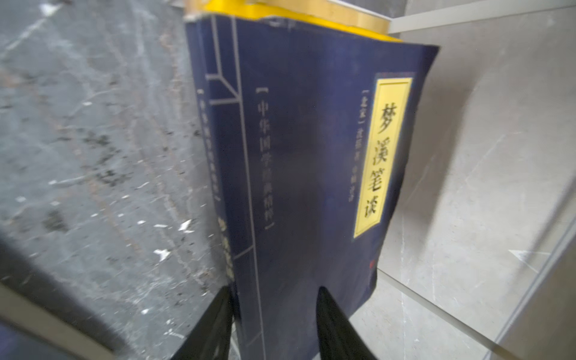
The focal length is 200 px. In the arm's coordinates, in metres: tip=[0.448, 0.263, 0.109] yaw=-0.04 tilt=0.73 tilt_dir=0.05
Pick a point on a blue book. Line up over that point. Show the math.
Blue book: at (309, 94)
Going straight down, the gripper lands at: (191, 210)
Offset right in the picture ≈ 0.020 m
Offset up in the picture ≈ 0.081 m
Picture right, in the arm's axes = (cos(yaw), sin(yaw)) = (cos(-0.04), sin(-0.04)) = (0.999, -0.040)
Picture up, in the arm's axes = (-sin(yaw), cos(yaw)) = (0.040, 0.999)
Move = offset right * picture right + offset up * picture up = 0.020 * (0.999, -0.040) + 0.081 * (0.040, 0.999) = (0.023, 0.080) m
Target = tip + move = (0.448, 0.263) + (0.023, 0.080) = (0.471, 0.343) m
Length of the move = sqrt(0.023^2 + 0.080^2) = 0.083 m
Lined up to begin with (within 0.02 m)? 0.083 >= 0.02, so no
